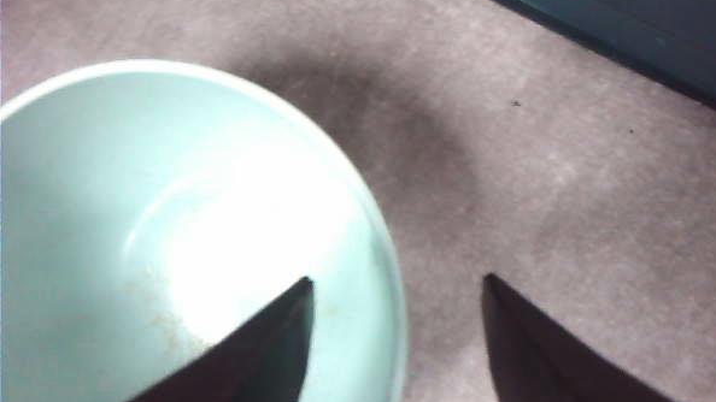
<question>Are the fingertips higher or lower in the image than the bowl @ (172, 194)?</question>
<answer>Lower</answer>
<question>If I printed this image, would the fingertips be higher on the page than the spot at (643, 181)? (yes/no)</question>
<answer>No</answer>
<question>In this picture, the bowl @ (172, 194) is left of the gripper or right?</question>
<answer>Left!</answer>
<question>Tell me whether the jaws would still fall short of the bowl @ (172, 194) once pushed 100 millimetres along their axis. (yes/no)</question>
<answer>no</answer>
